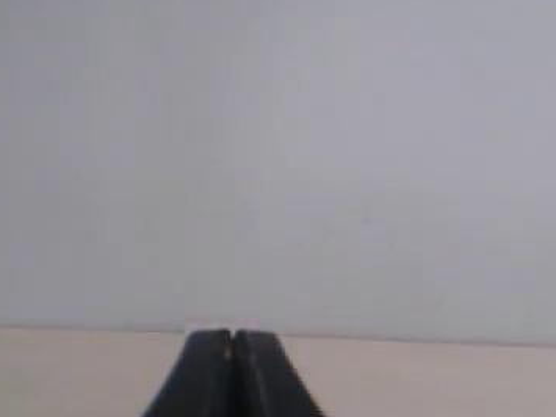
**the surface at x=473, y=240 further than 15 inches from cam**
yep

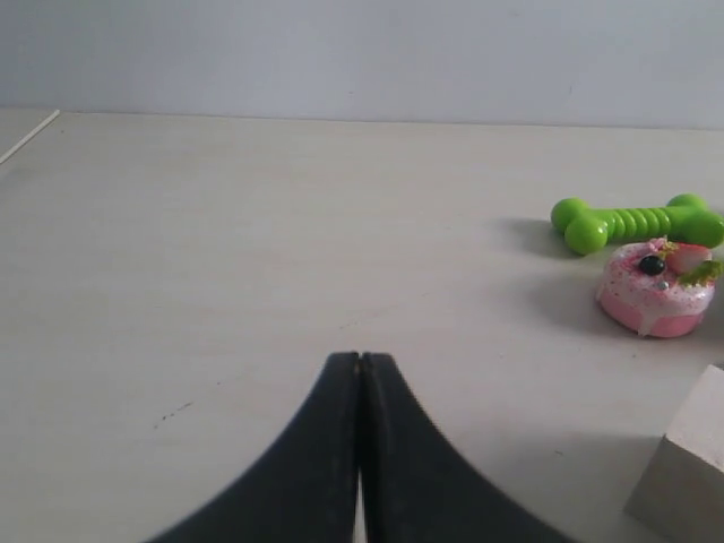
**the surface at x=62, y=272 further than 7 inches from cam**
yep

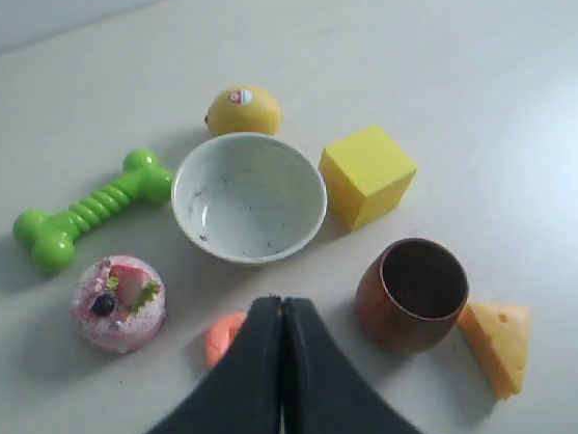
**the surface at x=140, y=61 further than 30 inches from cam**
nope

